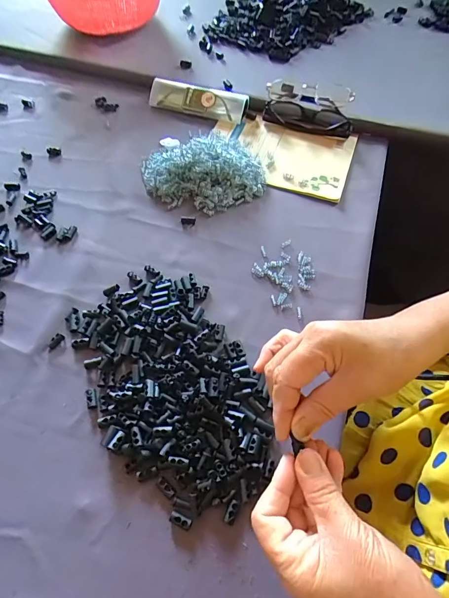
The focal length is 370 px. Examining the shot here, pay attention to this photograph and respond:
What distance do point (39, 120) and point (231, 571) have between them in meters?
0.65

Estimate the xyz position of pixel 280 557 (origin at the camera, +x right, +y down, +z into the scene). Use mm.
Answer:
(35, 161, 231)

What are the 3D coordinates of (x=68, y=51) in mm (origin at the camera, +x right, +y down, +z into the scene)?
(-284, -451, 677)

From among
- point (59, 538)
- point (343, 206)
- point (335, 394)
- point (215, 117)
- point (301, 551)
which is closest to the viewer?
point (301, 551)

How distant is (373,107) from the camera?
70.3cm

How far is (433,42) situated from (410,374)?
0.72 metres

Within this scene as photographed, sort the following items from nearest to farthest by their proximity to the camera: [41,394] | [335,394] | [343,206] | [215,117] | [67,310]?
1. [335,394]
2. [41,394]
3. [67,310]
4. [343,206]
5. [215,117]

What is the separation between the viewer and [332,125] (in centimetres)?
55.3

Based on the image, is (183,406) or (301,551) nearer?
(301,551)

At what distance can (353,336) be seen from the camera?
260mm

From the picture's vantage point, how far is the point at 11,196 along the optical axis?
501mm

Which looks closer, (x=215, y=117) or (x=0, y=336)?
(x=0, y=336)

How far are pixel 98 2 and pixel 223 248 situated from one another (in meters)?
0.53

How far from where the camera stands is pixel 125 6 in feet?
2.29

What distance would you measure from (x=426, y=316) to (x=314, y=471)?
0.473 ft

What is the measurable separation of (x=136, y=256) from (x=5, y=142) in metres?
0.31

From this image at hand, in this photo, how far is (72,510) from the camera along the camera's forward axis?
31.7cm

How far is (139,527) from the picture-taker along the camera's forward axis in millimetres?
310

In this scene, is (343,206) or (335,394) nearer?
(335,394)

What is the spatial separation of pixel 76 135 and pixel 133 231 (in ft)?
0.73

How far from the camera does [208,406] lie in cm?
34.4

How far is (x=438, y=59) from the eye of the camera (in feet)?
2.19

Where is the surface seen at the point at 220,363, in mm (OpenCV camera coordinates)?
(-4, 64, 369)
